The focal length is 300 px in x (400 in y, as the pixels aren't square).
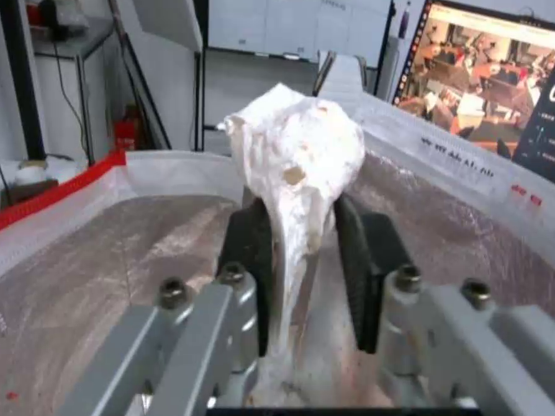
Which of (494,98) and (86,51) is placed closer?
(494,98)

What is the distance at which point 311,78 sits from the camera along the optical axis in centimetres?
294.8

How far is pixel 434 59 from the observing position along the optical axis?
1101 millimetres

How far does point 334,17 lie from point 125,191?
2817 mm

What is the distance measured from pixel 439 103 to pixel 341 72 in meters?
1.36

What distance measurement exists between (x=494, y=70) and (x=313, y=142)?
1.20m

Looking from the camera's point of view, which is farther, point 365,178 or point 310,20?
point 310,20

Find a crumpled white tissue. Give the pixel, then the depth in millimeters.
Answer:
[298,155], 109 millimeters

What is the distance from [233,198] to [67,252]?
12.3 centimetres

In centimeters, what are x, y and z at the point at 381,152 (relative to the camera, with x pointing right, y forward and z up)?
(9.7, 27.9, 3.9)

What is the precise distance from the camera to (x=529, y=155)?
966 millimetres

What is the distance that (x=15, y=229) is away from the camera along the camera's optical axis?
0.17 metres

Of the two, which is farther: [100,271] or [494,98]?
[494,98]

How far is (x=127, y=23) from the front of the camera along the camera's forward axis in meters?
2.35

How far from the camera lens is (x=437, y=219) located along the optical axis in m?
0.25

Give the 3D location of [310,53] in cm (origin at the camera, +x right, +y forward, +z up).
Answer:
(29.4, 269.2, 103.9)

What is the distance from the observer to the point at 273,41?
2554 mm

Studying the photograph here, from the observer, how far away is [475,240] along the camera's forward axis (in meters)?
0.22
